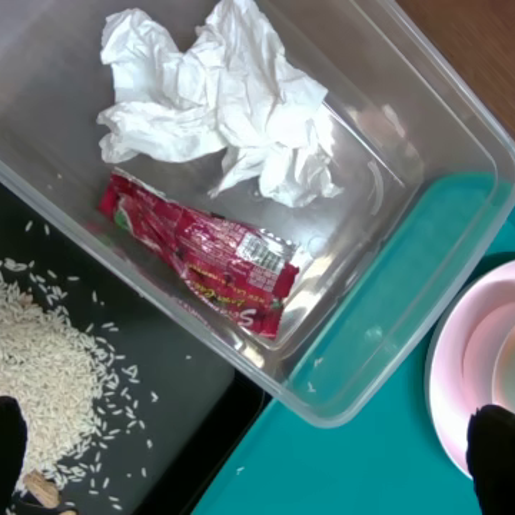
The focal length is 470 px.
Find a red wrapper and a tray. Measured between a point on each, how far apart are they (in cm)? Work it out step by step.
Red wrapper: at (226, 258), depth ≈ 30.4 cm
Tray: at (366, 467), depth ≈ 35.5 cm
Gap in the image plane ≈ 19.1 cm
Depth gap = 35.5 - 30.4 = 5.1 cm
Distance = √(gap in the image plane² + depth gap²) = √(19.1² + 5.1²) = 19.8 cm
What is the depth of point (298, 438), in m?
0.341
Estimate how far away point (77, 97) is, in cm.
29.0
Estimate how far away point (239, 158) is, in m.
0.277
